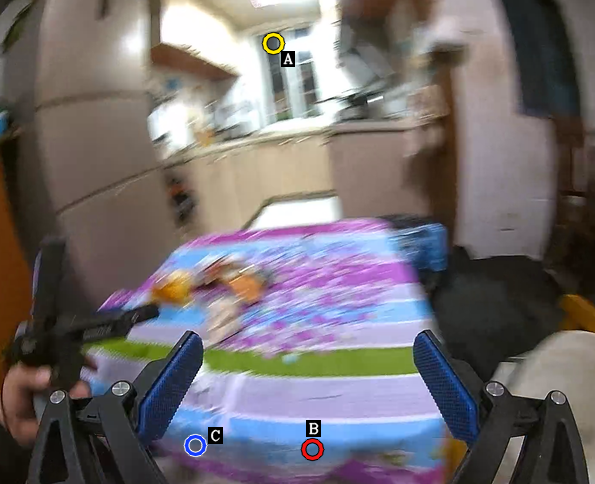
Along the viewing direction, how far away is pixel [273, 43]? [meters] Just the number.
2.670
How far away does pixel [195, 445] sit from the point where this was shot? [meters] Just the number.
0.233
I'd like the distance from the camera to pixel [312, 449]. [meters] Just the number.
0.206
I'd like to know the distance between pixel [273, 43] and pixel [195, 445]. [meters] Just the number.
3.721
